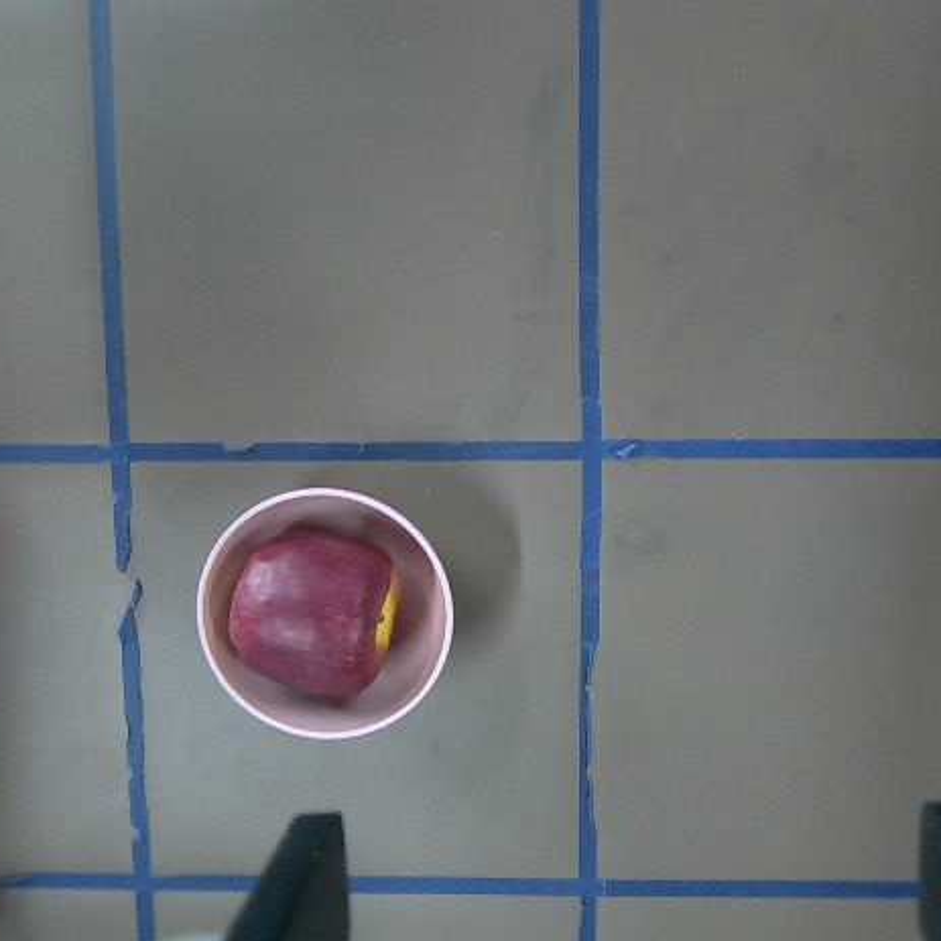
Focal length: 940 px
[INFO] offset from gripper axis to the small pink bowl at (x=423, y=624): left by 82 millimeters / down by 43 millimeters
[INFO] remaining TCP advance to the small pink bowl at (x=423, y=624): 314 millimeters
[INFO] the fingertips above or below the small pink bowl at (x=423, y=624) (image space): below
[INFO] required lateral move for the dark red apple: left
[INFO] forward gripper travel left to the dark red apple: 267 millimeters
